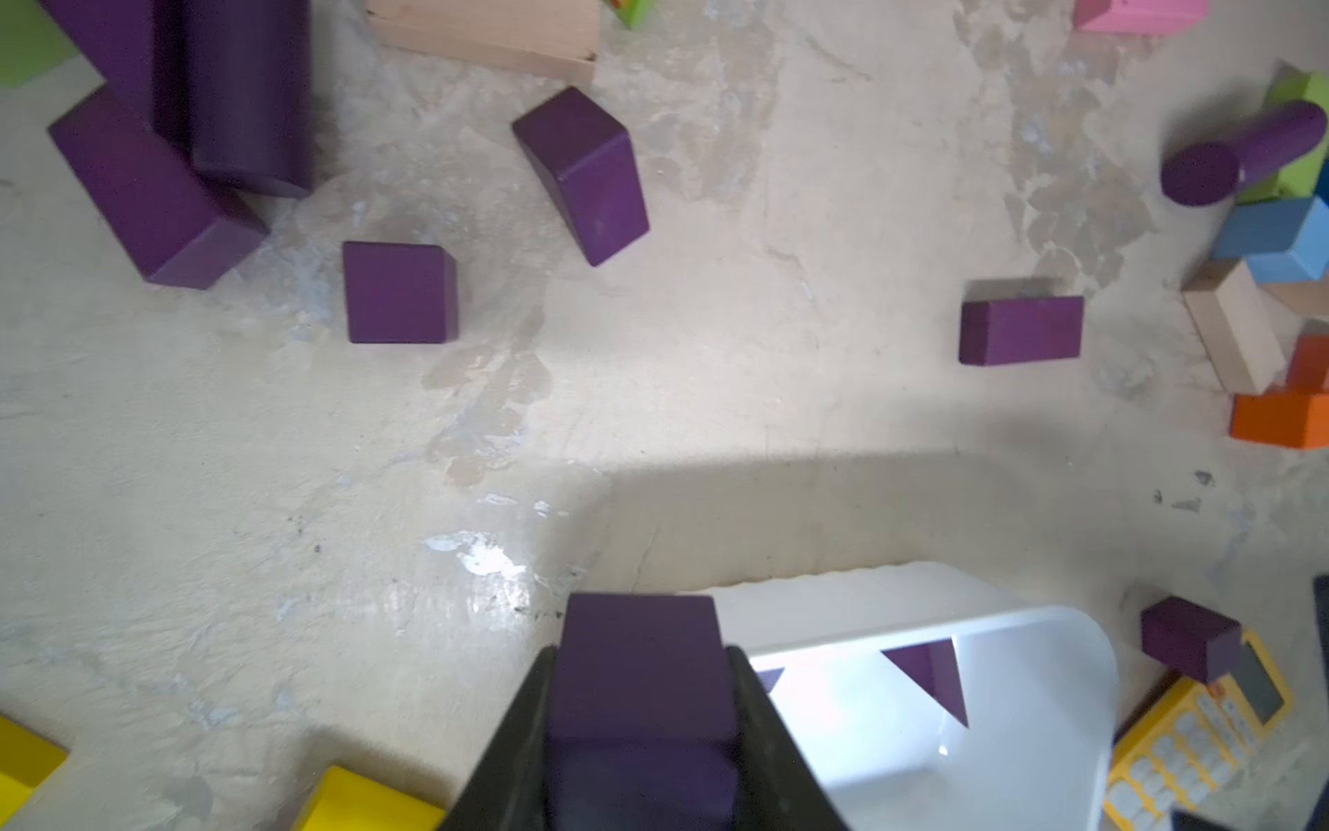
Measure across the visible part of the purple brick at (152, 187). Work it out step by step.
Real span ~ 2.9 cm
Edges: (110, 227), (185, 156)
Span in the image = sqrt((185 - 110)**2 + (227 - 156)**2) = 103 px
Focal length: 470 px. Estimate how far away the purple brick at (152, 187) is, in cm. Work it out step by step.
Distance from the camera = focal length * real span / span in the image = 470 * 2.9 / 103 = 13.2 cm
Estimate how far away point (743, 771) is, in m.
0.073
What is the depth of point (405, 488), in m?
0.184
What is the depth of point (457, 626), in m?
0.196
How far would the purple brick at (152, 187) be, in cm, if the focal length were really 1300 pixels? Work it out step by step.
Distance from the camera = focal length * real span / span in the image = 1300 * 2.9 / 103 = 36.6 cm
